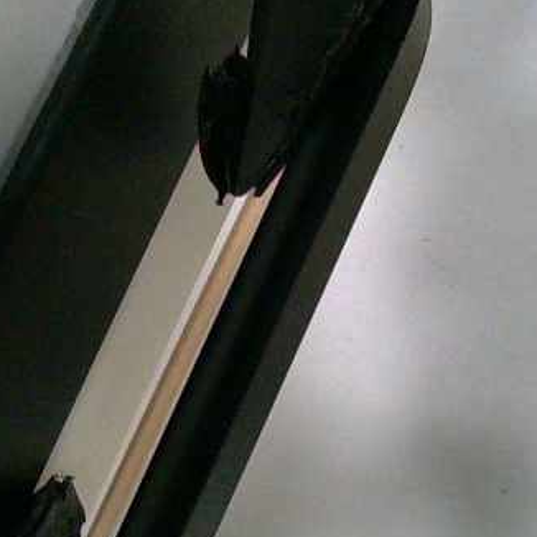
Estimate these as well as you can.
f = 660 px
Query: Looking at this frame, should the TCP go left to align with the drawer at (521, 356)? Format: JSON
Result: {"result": false}
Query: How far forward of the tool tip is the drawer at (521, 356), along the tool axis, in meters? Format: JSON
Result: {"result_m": 0.11}
